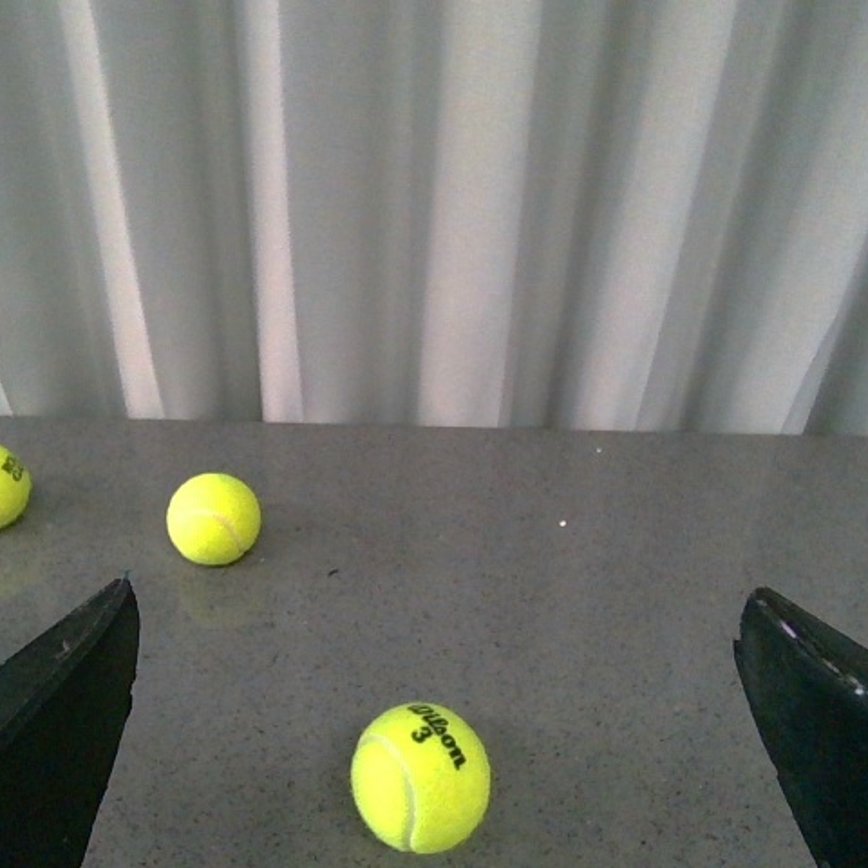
In the gripper frame, the vertical correction needed to align with the tennis ball is 22.3 centimeters down.
Projected onto the approach axis, the distance from the fingertips to the tennis ball comes to 12.9 centimeters.
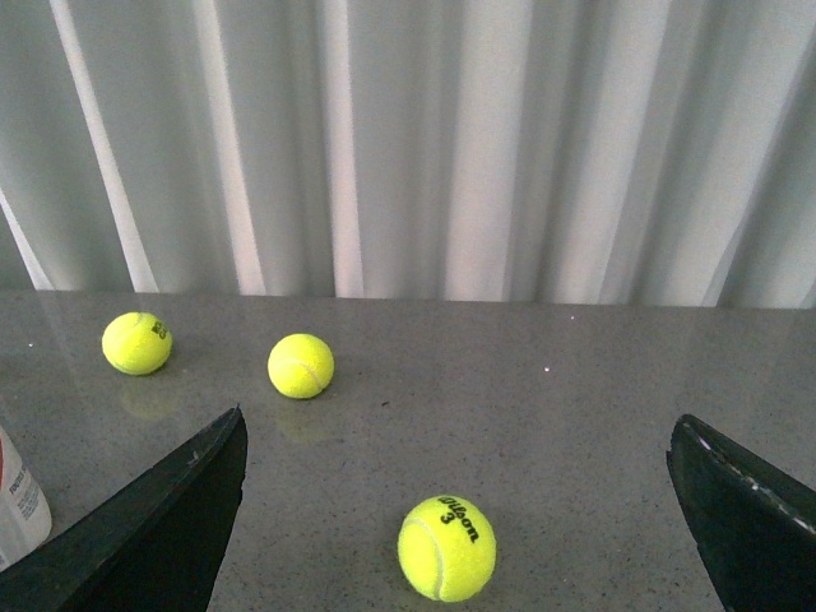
In the gripper frame, the vertical correction needed to align with the can seen at (19, 504) is 22.3 centimeters down.
Projected onto the approach axis, the distance from the fingertips to the can seen at (19, 504) comes to 16.1 centimeters.
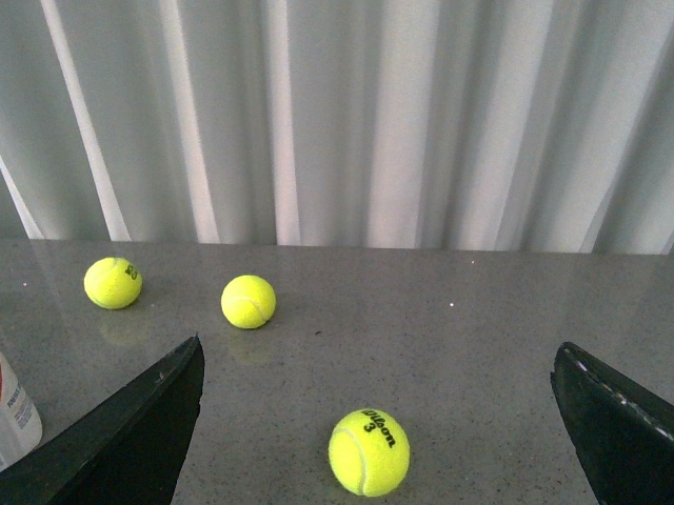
In the gripper frame, the vertical correction needed to align with the can seen at (16, 422) is 22.9 centimeters down.
Projected onto the approach axis, the distance from the fingertips to the can seen at (16, 422) comes to 15.9 centimeters.
